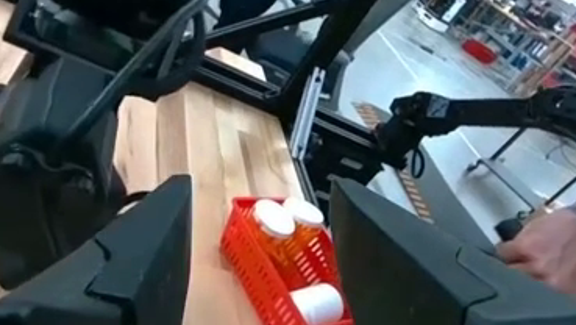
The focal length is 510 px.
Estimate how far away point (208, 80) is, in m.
0.826
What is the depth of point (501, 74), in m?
4.806
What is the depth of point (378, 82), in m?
3.766
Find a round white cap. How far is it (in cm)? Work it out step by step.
Pixel: (272, 216)
Endpoints: (256, 202), (289, 235)
Apparent size = √((289 − 256)² + (235 − 202)²) = 47 px
Real size ≈ 4.6 cm
Distance from the camera = focal length × real size ÷ apparent size = 510 × 4.6 ÷ 47 = 49.9 cm
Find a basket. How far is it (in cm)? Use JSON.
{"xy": [314, 260], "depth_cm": 54.6}
